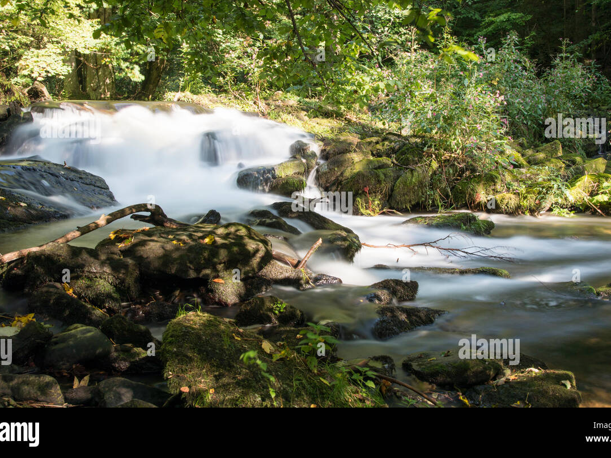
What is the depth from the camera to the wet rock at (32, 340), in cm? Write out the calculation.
Opposite edges: (12, 361), (49, 327)
Real span parallel to the image plane: about 36.6 cm
Apparent span = sqrt((49 - 12)^2 + (361 - 327)^2) = 50 px
Focal length: about 460 px
Distance = focal length * real span / apparent span = 460 * 36.6 / 50 = 336.7 cm
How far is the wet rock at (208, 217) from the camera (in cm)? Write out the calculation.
Opposite edges: (196, 221), (220, 222)
Real span parallel to the image plane: about 37.9 cm
Apparent span = sqrt((220 - 196)^2 + (222 - 221)^2) = 24 px
Distance = focal length * real span / apparent span = 460 * 37.9 / 24 = 726.4 cm
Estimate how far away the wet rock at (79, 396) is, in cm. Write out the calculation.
Opposite edges: (64, 395), (93, 395)
Real span parallel to the image plane: about 17.9 cm
Apparent span = 93 - 64 = 29 px
Distance = focal length * real span / apparent span = 460 * 17.9 / 29 = 283.9 cm
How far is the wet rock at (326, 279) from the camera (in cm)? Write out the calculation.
Opposite edges: (311, 281), (341, 279)
Real span parallel to the image plane: about 39.0 cm
Apparent span = sqrt((341 - 311)^2 + (281 - 279)^2) = 30 px
Distance = focal length * real span / apparent span = 460 * 39.0 / 30 = 598.0 cm
